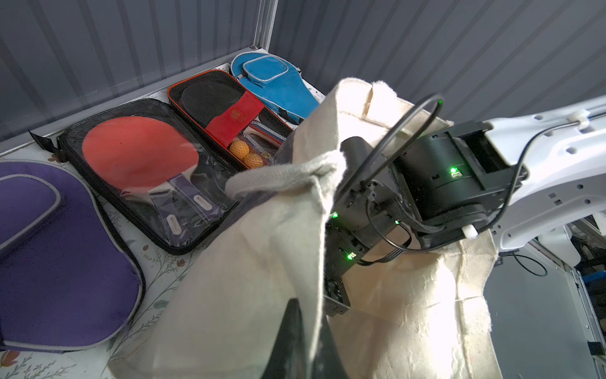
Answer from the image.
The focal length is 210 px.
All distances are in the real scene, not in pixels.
As the crow flies, the point at (493, 64) to the point at (154, 289) is 80 centimeters.
Between the point at (154, 289) and the point at (424, 91), the one lying at greater depth is the point at (424, 91).
Judging by eye, the point at (479, 114) is 57 centimeters from the camera.
For the point at (408, 58) versus the point at (445, 343), closer to the camera is the point at (445, 343).
In this image, the depth of the point at (493, 64) is roughly 50 centimeters.
